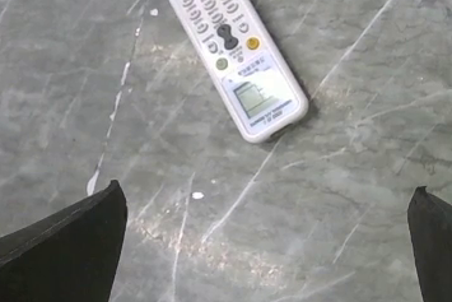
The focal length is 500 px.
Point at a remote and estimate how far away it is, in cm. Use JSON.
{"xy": [264, 97], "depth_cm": 32.8}
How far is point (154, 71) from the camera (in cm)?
37.5
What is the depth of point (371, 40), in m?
0.337
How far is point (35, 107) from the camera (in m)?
0.399
